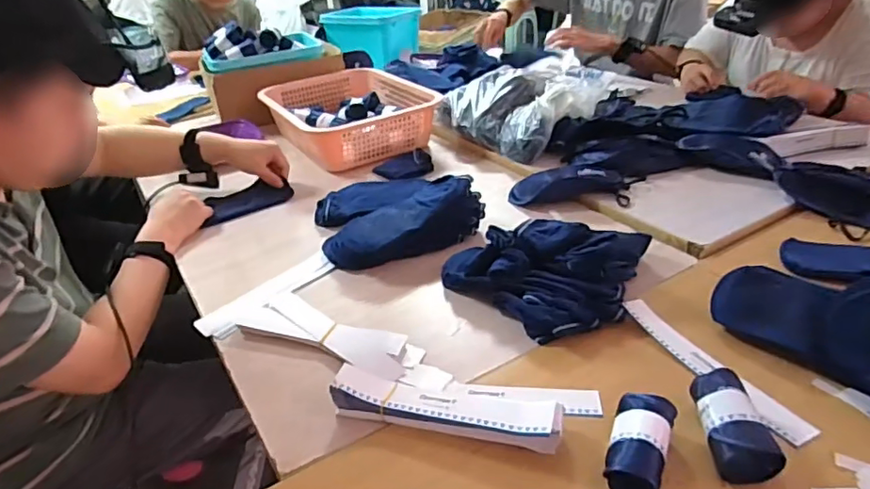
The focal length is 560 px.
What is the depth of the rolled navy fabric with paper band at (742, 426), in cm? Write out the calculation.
Edges: (702, 373), (763, 482)
Actual size ~ 11.3 cm
Apparent size = sqrt((763 - 702)**2 + (482 - 373)**2) = 125 px
Distance = focal length * actual size / apparent size = 560 * 11.3 / 125 = 50.6 cm
